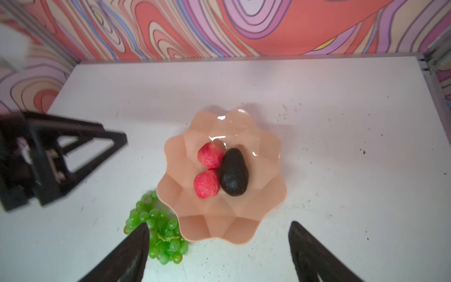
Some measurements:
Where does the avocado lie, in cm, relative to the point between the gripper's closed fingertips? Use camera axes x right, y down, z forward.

(3.3, 0.9, 20.4)

